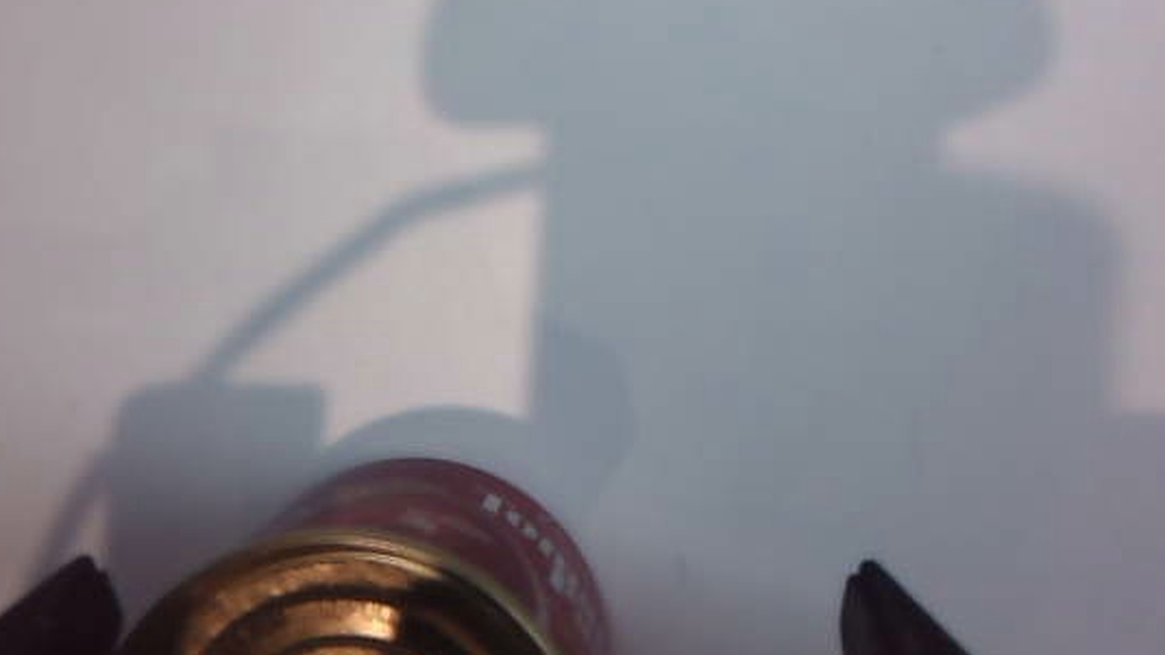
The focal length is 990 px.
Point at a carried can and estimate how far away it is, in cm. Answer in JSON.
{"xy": [417, 601], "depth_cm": 10.0}
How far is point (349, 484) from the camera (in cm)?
12.4
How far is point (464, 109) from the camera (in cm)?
13.9
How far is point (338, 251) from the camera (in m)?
0.140
